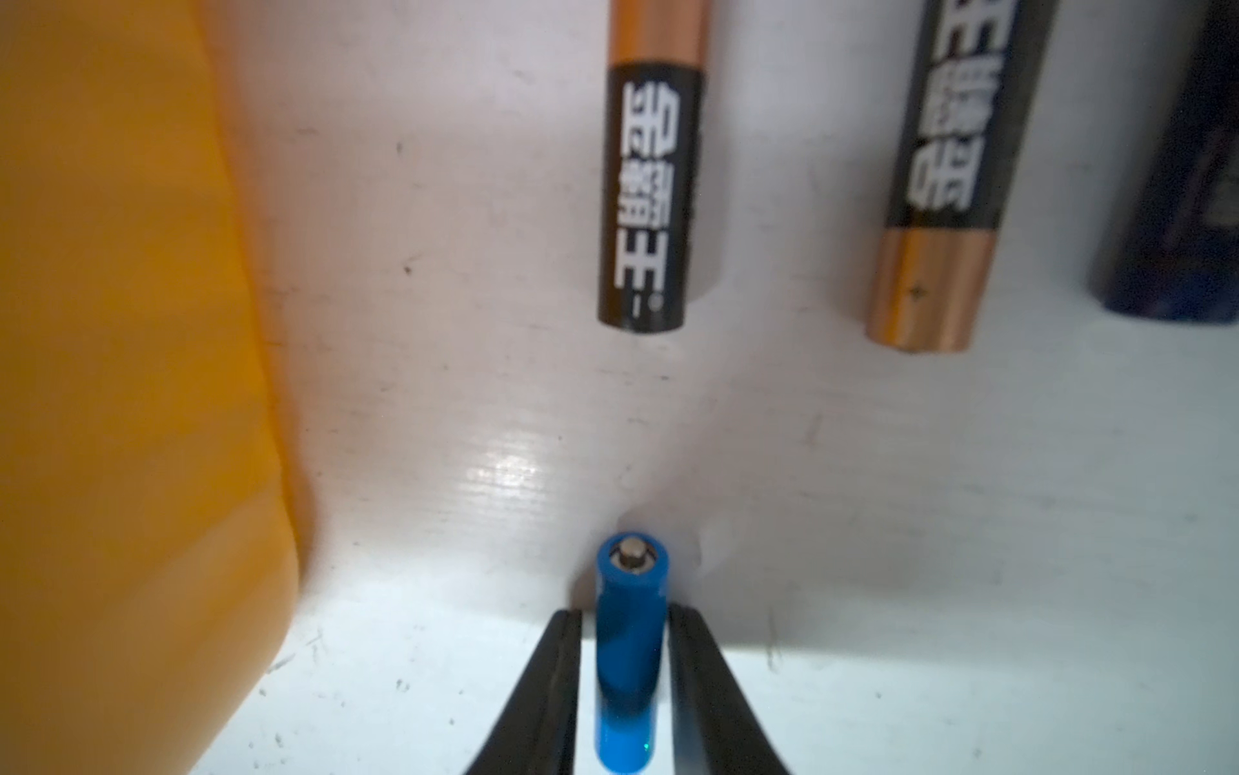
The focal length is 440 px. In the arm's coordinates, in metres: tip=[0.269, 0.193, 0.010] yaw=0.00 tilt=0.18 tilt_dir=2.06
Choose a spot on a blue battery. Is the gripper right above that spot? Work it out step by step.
Blue battery: at (634, 560)
Going straight down, the gripper lands at: (620, 632)
Gap right in the image ~ 0.003 m
Gap up in the image ~ 0.024 m
Image right, in the arm's axes = (cos(yaw), sin(yaw)) = (cos(0.00), sin(0.00)) = (1.000, 0.000)
Image up, in the arm's axes = (-sin(yaw), cos(yaw)) = (0.000, 1.000)
Move = gap right * image right + gap up * image up = 0.003 * (1.000, 0.000) + 0.024 * (0.000, 1.000) = (0.003, 0.024) m
Goal = tip + move = (0.269, 0.193) + (0.003, 0.024) = (0.272, 0.217) m
Distance to move = sqrt(0.003**2 + 0.024**2) = 0.024 m
Lined up (within 0.02 m)? 0.024 >= 0.02, so no
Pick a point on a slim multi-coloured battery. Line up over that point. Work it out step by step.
Slim multi-coloured battery: at (655, 76)
Going straight down, the gripper lands at: (620, 632)
Gap right in the image ~ 0.004 m
Gap up in the image ~ 0.095 m
Image right, in the arm's axes = (cos(yaw), sin(yaw)) = (cos(0.00), sin(0.00)) = (1.000, 0.000)
Image up, in the arm's axes = (-sin(yaw), cos(yaw)) = (0.000, 1.000)
Move = gap right * image right + gap up * image up = 0.004 * (1.000, 0.000) + 0.095 * (0.000, 1.000) = (0.004, 0.095) m
Goal = tip + move = (0.269, 0.193) + (0.004, 0.095) = (0.273, 0.288) m
Distance to move = sqrt(0.004**2 + 0.095**2) = 0.095 m
Lined up already (within 0.02 m)? 0.095 >= 0.02, so no
